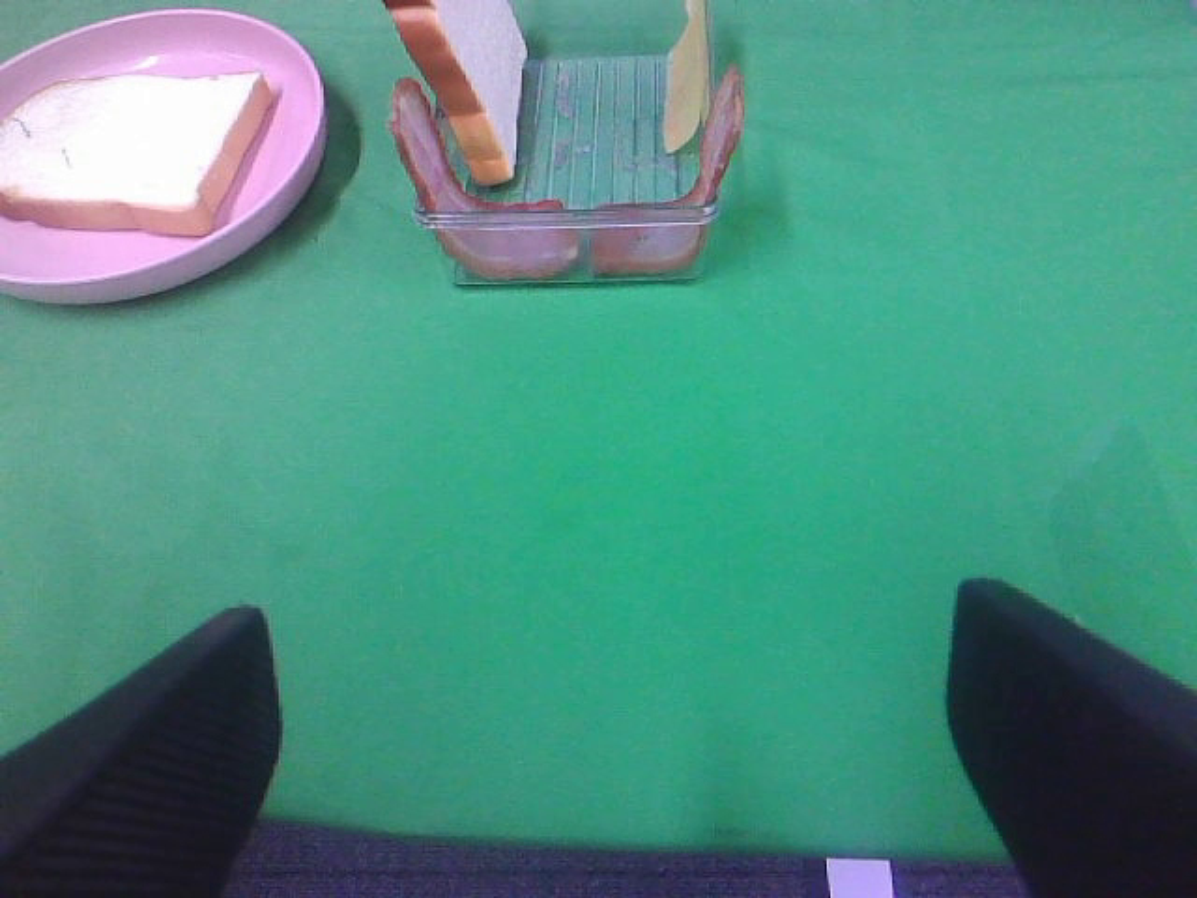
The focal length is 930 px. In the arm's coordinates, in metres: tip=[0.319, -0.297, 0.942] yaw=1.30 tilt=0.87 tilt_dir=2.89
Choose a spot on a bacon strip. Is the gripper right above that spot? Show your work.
Bacon strip: pixel (517, 253)
Going straight down, the gripper lands at: (595, 825)
Error right in the picture: about -0.035 m
Error up in the picture: about 0.234 m
Picture right, in the arm's axes = (cos(yaw), sin(yaw)) = (cos(1.30), sin(1.30)) = (0.267, 0.964)
Picture up, in the arm's axes = (-sin(yaw), cos(yaw)) = (-0.964, 0.267)
Move = error right * picture right + error up * picture up = -0.035 * (0.267, 0.964) + 0.234 * (-0.964, 0.267) = (-0.235, 0.029) m
New position = tip + move = (0.319, -0.297) + (-0.235, 0.029) = (0.084, -0.268) m
Distance to move = sqrt((-0.235)^2 + 0.029^2) = 0.237 m
Lined up (within 0.02 m)? 0.237 >= 0.02, so no
